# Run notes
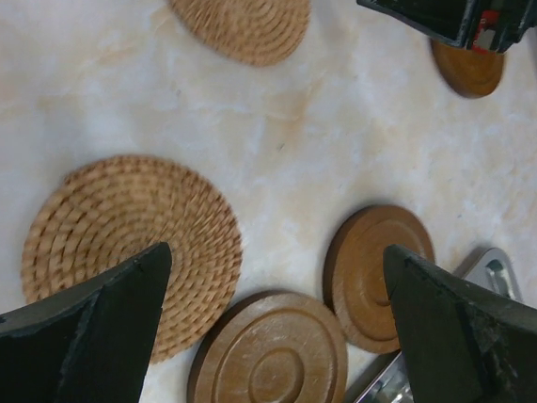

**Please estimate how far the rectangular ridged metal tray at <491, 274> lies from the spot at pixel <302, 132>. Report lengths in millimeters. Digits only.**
254

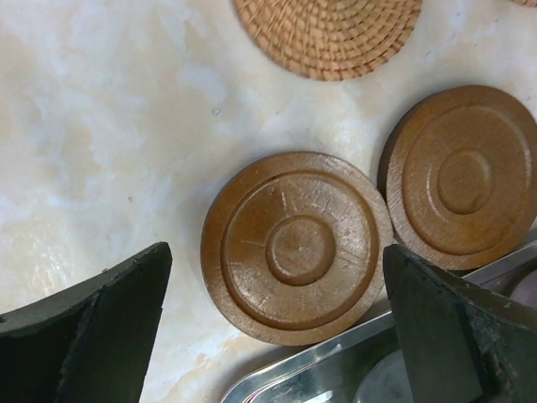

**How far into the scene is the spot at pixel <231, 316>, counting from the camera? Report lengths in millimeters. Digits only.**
199

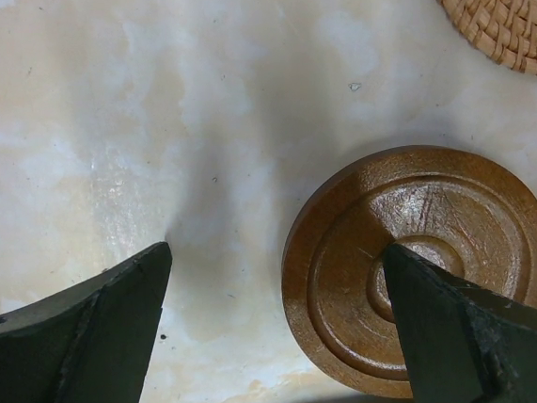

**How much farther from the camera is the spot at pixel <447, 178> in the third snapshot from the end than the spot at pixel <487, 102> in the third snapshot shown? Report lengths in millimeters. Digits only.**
189

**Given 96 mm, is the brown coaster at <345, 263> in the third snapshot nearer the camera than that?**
Nope.

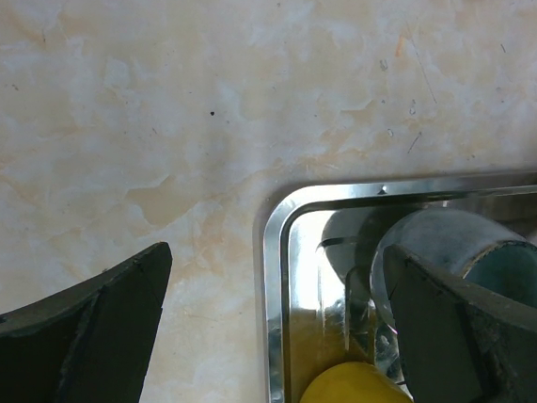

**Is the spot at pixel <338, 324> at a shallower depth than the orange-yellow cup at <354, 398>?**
Nope.

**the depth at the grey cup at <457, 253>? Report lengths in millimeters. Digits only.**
196

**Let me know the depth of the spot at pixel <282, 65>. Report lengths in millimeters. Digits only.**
237

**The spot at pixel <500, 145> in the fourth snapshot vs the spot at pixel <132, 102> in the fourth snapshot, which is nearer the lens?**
spot at pixel <132, 102> in the fourth snapshot

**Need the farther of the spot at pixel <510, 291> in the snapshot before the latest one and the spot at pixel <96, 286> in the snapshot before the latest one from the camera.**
spot at pixel <510, 291> in the snapshot before the latest one

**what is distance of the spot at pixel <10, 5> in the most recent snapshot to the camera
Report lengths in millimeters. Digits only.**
196

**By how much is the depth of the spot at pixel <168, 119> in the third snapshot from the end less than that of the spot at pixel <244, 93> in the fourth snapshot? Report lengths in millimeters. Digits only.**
45

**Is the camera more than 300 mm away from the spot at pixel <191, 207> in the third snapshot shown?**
Nope.

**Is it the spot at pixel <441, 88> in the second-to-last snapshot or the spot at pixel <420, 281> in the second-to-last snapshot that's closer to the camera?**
spot at pixel <420, 281> in the second-to-last snapshot

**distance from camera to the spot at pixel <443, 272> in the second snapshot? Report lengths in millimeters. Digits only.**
109

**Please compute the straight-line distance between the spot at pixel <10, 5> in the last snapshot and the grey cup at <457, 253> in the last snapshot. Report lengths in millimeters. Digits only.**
272

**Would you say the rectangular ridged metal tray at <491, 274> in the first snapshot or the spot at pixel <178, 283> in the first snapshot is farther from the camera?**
rectangular ridged metal tray at <491, 274> in the first snapshot

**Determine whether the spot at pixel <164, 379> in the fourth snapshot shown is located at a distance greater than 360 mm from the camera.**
Nope.

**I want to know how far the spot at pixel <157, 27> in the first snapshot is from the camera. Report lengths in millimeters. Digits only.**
199

